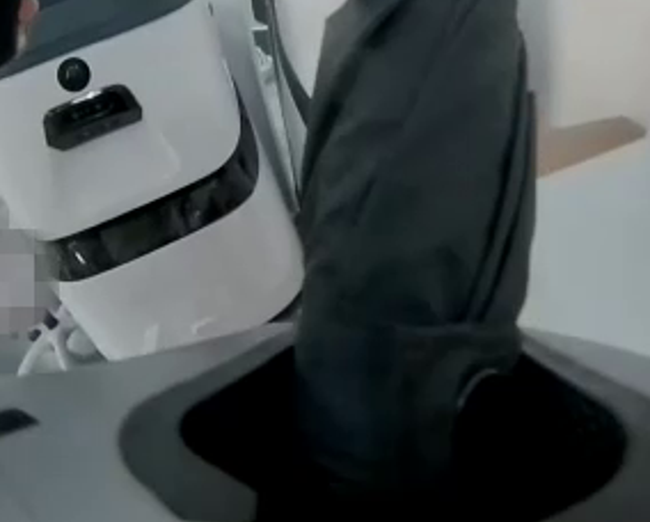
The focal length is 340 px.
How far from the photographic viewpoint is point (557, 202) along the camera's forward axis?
27.6cm

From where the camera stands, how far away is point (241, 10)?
1000 millimetres

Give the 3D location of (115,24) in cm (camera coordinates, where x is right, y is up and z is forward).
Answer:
(-35.4, 33.9, 44.1)

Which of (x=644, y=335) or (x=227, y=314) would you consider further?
(x=227, y=314)

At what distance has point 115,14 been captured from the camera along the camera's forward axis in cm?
43.5

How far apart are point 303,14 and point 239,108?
241mm

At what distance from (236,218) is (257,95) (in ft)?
2.18

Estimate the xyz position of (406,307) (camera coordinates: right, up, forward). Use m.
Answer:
(0.020, -0.012, 0.086)

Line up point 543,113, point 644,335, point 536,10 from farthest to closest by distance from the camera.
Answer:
point 543,113 > point 536,10 > point 644,335

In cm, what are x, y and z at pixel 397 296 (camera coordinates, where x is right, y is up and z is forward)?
(1.7, -0.9, 8.6)

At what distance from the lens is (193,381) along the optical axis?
0.08 meters

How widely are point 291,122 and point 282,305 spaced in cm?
45.0

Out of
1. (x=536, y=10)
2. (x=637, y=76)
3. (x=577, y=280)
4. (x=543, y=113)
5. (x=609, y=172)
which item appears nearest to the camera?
(x=577, y=280)

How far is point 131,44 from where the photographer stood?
469 mm

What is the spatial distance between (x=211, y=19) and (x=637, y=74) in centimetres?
86.4

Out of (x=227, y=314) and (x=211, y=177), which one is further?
(x=227, y=314)

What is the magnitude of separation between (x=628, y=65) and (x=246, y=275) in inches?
36.83

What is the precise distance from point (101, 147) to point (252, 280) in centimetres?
41.7

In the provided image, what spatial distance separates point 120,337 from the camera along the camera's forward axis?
0.78 m

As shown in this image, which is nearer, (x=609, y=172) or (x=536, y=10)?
(x=609, y=172)

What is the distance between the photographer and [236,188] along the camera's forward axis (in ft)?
2.33

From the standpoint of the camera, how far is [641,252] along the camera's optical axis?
0.700ft

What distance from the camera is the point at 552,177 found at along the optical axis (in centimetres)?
30.2
